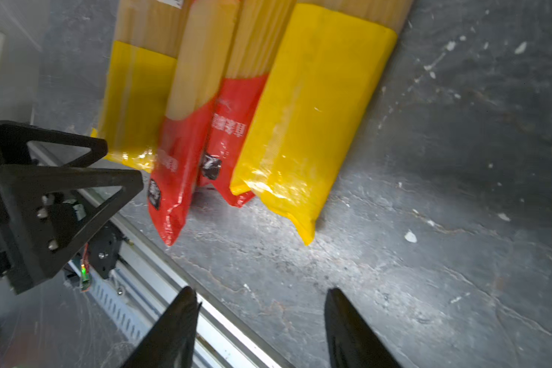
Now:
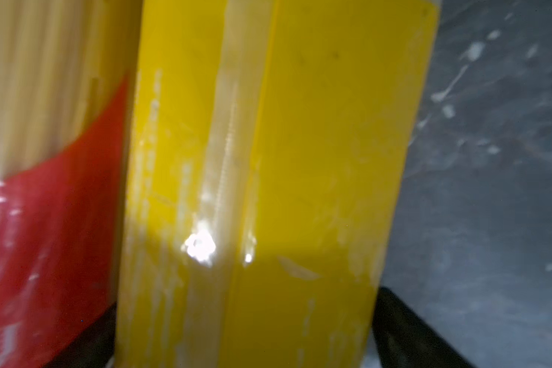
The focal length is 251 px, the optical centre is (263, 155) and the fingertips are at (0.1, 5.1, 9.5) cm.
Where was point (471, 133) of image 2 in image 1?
[444, 86]
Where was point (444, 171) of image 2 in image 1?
[427, 104]
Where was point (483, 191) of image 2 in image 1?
[448, 116]
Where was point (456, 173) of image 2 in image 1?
[434, 106]
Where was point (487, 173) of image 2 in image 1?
[453, 108]
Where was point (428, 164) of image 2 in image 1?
[418, 100]
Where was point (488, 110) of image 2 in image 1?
[455, 75]
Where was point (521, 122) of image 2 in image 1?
[476, 82]
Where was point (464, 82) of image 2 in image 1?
[443, 61]
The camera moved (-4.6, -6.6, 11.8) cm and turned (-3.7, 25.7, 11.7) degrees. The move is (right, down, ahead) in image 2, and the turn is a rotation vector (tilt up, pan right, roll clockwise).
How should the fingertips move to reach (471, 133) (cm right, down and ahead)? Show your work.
In image 1: (444, 86)
Lens distortion: small
Without the rotation = (444, 86) rotated by (3.7, -25.7, -11.7) degrees = (295, 62)
Shift in x = 295 − 471 = -176 px
Pixels from centre = 295 − 263 = 32 px
Depth = (focal length × move right − pixels from centre × move ahead) ÷ shift = (251 × (-4.6) − 32 × 11.8) ÷ (-176) = (-1154.6 − 377.6) ÷ (-176) = -1532.2 ÷ (-176) = 8.7 cm
Right of the camera = (x − centre x) × depth ÷ focal length = (471 − 263) × 8.7 ÷ 251 = 7.2 cm
Down from the camera = (y − centre y) × depth ÷ focal length = (133 − 155) × 8.7 ÷ 251 = -0.8 cm
From the fingertips = (right, down, depth) − fingertips = (7.2, -0.8, 8.7) − (0.1, 5.1, 9.5) = (7.1, -5.9, -0.8) cm
Would closing now pinch that exact spot? no
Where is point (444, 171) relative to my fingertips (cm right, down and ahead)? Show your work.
In image 1: (427, 104)
Lens distortion: small
Without the rotation = (427, 104) rotated by (3.7, -25.7, -11.7) degrees = (285, 78)
Shift in x = 285 − 444 = -159 px
Pixels from centre = 285 − 263 = 22 px
Depth = (focal length × move right − pixels from centre × move ahead) ÷ shift = (251 × (-4.6) − 22 × 11.8) ÷ (-159) = (-1154.6 − 259.6) ÷ (-159) = -1414.2 ÷ (-159) = 8.9 cm
Right of the camera = (x − centre x) × depth ÷ focal length = (444 − 263) × 8.9 ÷ 251 = 6.4 cm
Down from the camera = (y − centre y) × depth ÷ focal length = (171 − 155) × 8.9 ÷ 251 = 0.6 cm
From the fingertips = (right, down, depth) − fingertips = (6.4, 0.6, 8.9) − (0.1, 5.1, 9.5) = (6.3, -4.5, -0.6) cm
Would closing now pinch that exact spot? no
